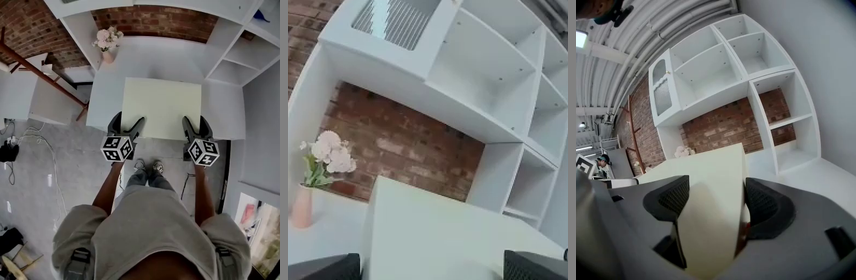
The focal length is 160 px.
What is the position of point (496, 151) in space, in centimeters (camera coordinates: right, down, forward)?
(29.4, 4.3, 67.2)

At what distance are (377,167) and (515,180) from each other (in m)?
0.720

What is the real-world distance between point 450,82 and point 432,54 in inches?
12.01

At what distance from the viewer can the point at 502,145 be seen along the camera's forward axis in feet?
2.122

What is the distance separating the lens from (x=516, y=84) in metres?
0.685

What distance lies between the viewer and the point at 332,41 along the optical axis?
358 millimetres

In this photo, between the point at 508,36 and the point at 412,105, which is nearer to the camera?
the point at 412,105

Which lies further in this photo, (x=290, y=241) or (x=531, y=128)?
(x=531, y=128)

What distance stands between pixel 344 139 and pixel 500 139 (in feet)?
2.104

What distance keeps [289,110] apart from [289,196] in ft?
0.932

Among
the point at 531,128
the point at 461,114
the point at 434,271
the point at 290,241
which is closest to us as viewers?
the point at 434,271

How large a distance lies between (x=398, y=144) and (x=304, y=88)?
42.9cm

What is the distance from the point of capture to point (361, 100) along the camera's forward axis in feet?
2.233

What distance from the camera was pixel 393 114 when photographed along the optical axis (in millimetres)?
719

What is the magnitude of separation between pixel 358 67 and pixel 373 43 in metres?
0.101

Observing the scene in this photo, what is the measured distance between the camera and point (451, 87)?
2.387ft

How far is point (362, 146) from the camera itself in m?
0.672

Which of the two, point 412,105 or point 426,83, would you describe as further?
point 412,105

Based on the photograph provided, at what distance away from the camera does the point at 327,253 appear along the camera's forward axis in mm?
314

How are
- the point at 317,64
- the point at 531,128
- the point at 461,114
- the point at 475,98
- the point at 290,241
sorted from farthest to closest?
the point at 531,128
the point at 475,98
the point at 461,114
the point at 317,64
the point at 290,241

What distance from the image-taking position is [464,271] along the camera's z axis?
7.2 cm

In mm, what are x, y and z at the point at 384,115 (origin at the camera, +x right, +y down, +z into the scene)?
(-188, -108, 707)

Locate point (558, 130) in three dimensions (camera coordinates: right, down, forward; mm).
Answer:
(640, -70, 685)
